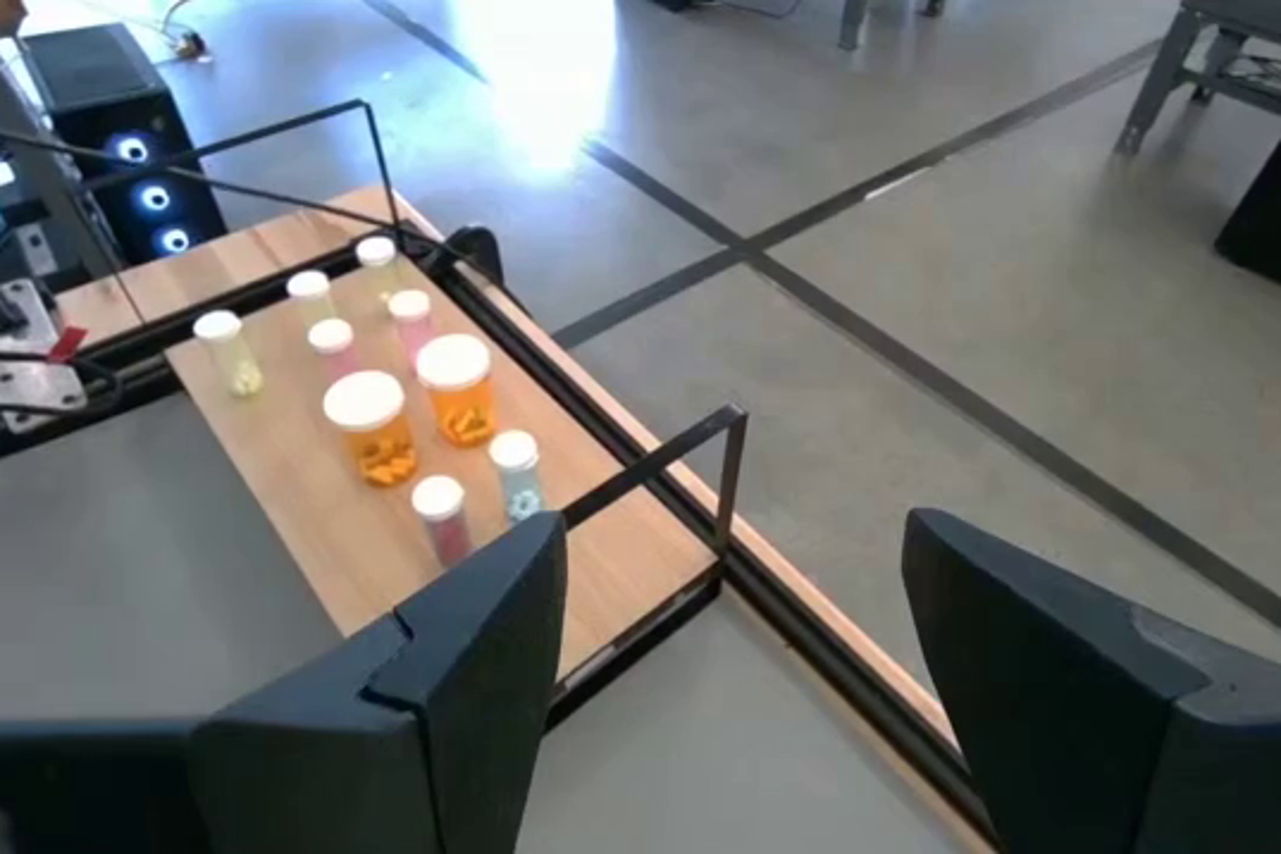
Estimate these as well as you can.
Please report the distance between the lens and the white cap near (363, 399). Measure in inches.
~18.0 in.

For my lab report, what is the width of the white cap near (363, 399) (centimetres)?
~4.6 cm.

